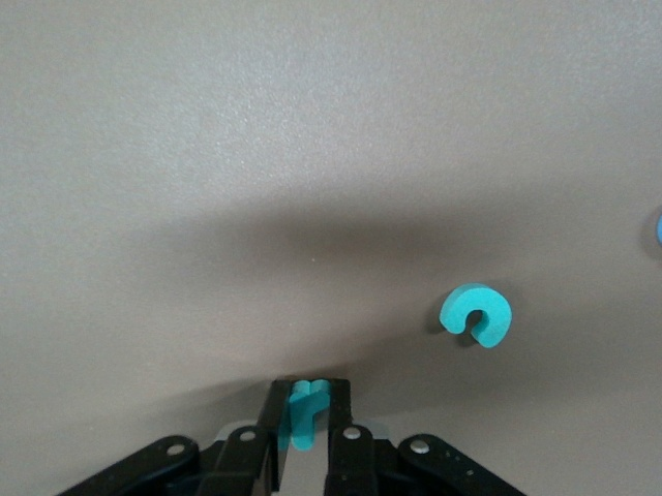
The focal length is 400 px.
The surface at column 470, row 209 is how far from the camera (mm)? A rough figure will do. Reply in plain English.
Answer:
149 millimetres, roughly.
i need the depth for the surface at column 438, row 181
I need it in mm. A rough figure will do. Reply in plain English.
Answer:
I'd estimate 147 millimetres.
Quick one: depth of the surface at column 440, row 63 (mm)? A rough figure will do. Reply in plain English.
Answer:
Somewhere near 140 millimetres.
